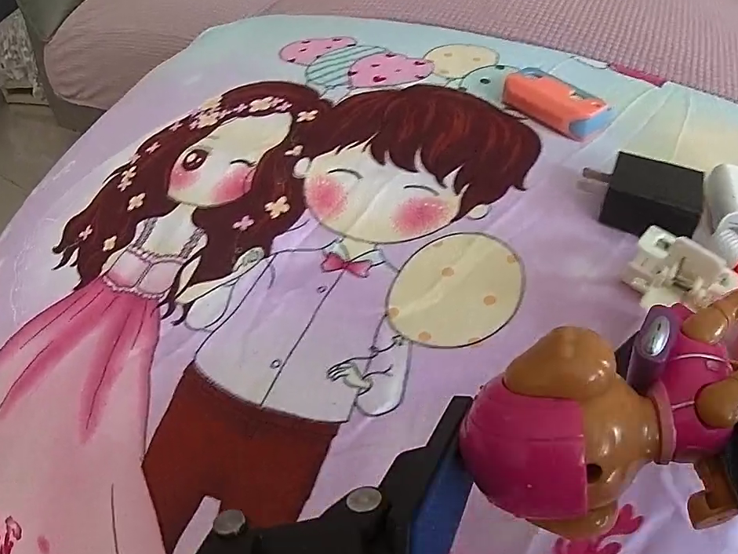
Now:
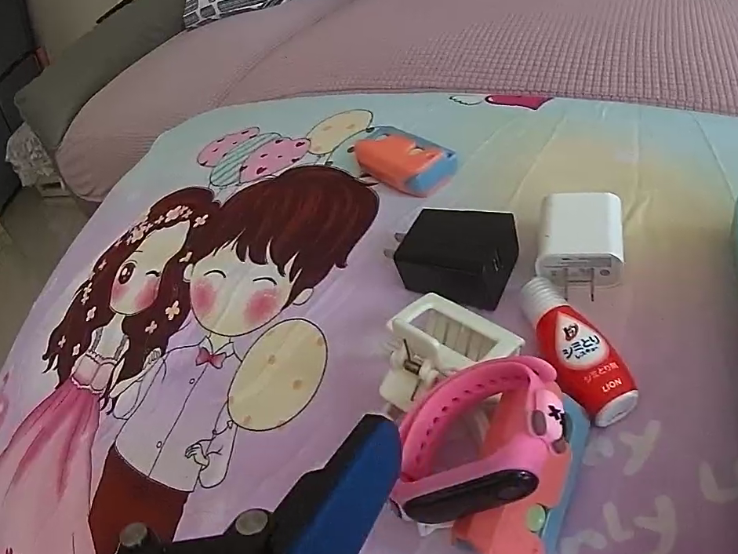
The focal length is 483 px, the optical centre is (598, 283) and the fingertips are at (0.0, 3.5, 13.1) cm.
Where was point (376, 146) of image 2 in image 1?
[533, 82]
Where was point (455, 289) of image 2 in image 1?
[673, 225]
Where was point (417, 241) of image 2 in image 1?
[625, 177]
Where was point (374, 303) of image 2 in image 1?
[569, 230]
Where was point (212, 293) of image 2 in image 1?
[340, 194]
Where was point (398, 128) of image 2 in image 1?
[545, 72]
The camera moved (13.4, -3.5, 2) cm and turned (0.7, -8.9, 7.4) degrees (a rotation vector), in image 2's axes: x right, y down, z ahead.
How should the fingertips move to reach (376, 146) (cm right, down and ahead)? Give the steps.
In image 1: (533, 82)
Lens distortion: too large to triangulate
Depth by eye ≈ 28.9 cm
Right of the camera ≈ -14.9 cm
Down from the camera ≈ -9.2 cm
From the fingertips = (right, down, depth) − fingertips = (-14.9, -9.2, 28.9) − (0.0, 3.5, 13.1) = (-14.9, -12.7, 15.8) cm
Between the fingers? no
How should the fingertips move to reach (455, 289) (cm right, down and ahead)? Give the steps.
In image 1: (673, 225)
Lens distortion: small
Without the rotation = (673, 225) rotated by (-0.7, 8.9, -7.4) degrees = (744, 215)
Disparity in x = 744 − 455 = 289 px
Pixels from centre = 744 − 598 = 146 px
Depth = (focal length × move right − pixels from centre × move ahead) / disparity = (483 × 13.4 − 146 × 2) / 289 = (6472.2 − 292) / 289 = 6180.2 / 289 = 21.4 cm
Right of the camera ≈ -6.5 cm
Down from the camera ≈ 0.3 cm
From the fingertips = (right, down, depth) − fingertips = (-6.5, 0.3, 21.4) − (0.0, 3.5, 13.1) = (-6.5, -3.2, 8.3) cm
Between the fingers? no
